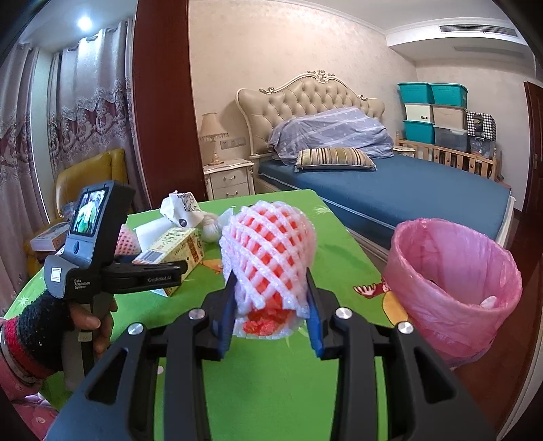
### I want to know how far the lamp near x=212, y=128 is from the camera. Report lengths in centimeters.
171.0 centimeters

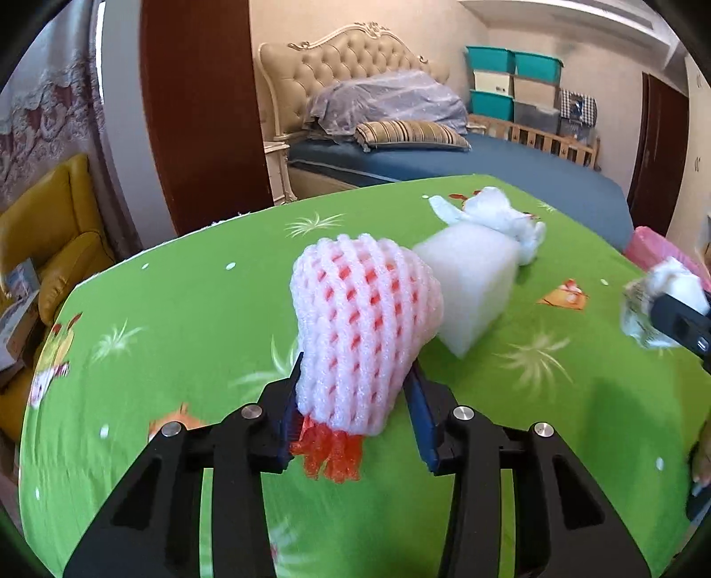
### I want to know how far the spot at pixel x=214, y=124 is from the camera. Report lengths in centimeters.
47.5 centimeters

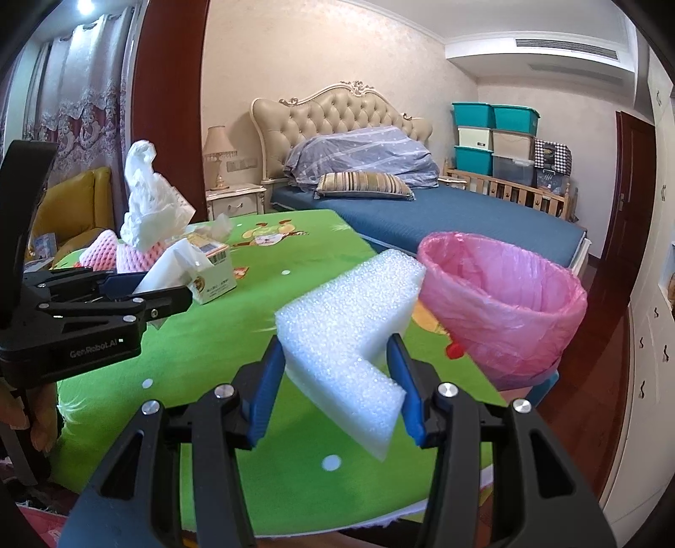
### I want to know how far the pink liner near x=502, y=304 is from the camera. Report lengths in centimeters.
19.5 centimeters

